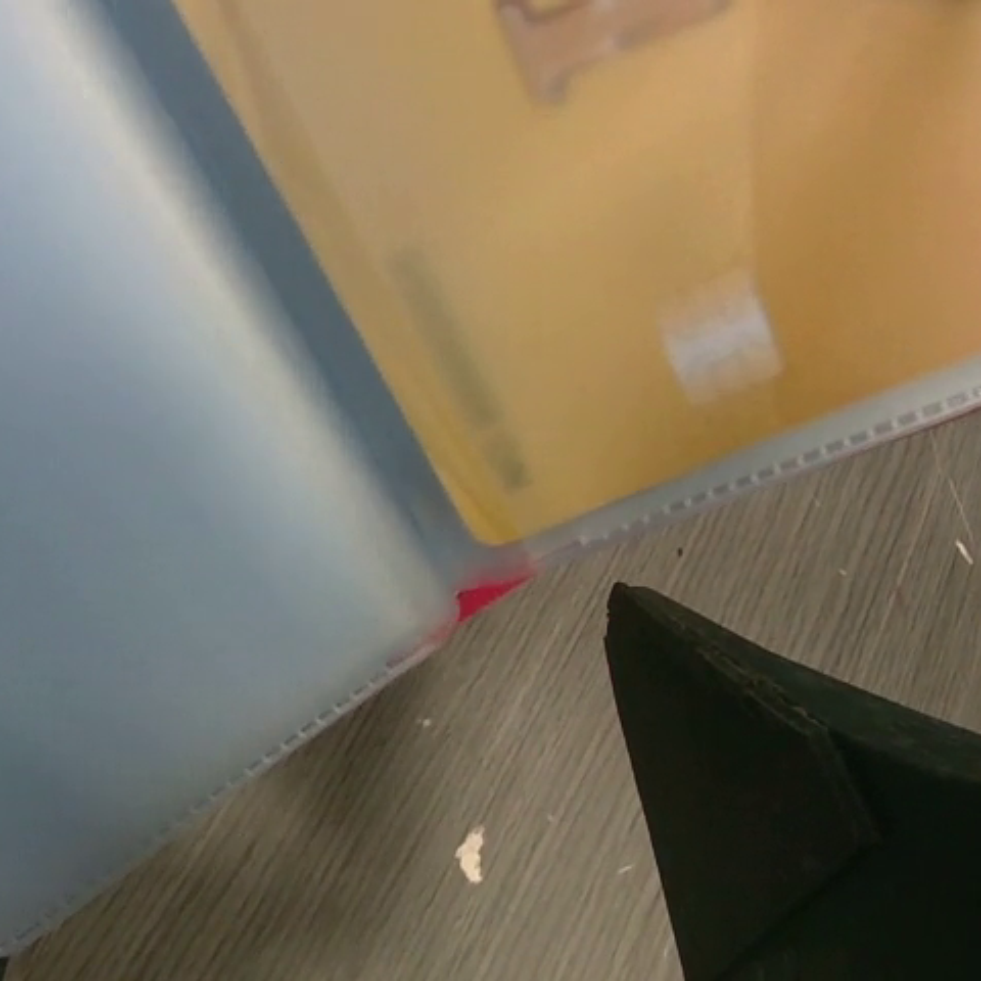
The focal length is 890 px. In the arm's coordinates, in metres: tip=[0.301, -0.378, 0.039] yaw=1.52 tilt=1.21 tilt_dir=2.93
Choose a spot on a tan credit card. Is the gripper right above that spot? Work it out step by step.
Tan credit card: at (671, 213)
Spot straight below the gripper: (342, 601)
Offset right in the picture ≈ -0.009 m, ignoring height (the point only appears right of the landing spot because of the viewpoint)
Offset up in the picture ≈ 0.015 m
Picture right, in the arm's axes = (cos(yaw), sin(yaw)) = (cos(1.52), sin(1.52)) = (0.051, 0.999)
Picture up, in the arm's axes = (-sin(yaw), cos(yaw)) = (-0.999, 0.051)
Move = offset right * picture right + offset up * picture up = -0.009 * (0.051, 0.999) + 0.015 * (-0.999, 0.051) = (-0.015, -0.008) m
Target = tip + move = (0.301, -0.378) + (-0.015, -0.008) = (0.286, -0.386) m
Distance to move = sqrt((-0.015)^2 + (-0.008)^2) = 0.017 m
Lined up (within 0.02 m)? 0.017 < 0.02, so yes
